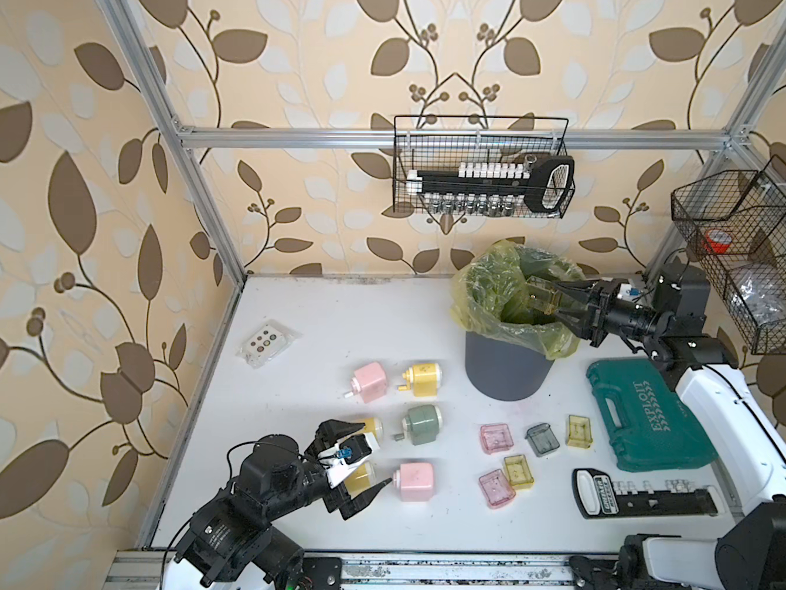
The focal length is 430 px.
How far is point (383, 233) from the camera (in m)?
1.139
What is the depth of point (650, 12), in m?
0.771
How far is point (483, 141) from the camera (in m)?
0.921
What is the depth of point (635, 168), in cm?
100.7
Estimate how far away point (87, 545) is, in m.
0.720
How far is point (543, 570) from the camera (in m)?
0.771
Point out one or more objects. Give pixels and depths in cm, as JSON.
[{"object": "yellow sharpener", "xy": [422, 380], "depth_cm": 94.4}, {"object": "green pencil sharpener", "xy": [421, 423], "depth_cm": 86.6}, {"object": "clear plastic bag in basket", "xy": [764, 297], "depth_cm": 71.2}, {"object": "white button box in bag", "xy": [268, 339], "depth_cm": 105.1}, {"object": "socket set in basket", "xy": [545, 184], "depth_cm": 85.0}, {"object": "red tape roll", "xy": [716, 241], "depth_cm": 81.9}]
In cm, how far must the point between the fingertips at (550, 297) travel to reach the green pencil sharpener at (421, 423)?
35.3
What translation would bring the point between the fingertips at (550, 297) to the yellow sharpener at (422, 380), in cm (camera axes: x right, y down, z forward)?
-22.0, 17.2, 19.7
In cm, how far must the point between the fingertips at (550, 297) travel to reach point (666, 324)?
19.3
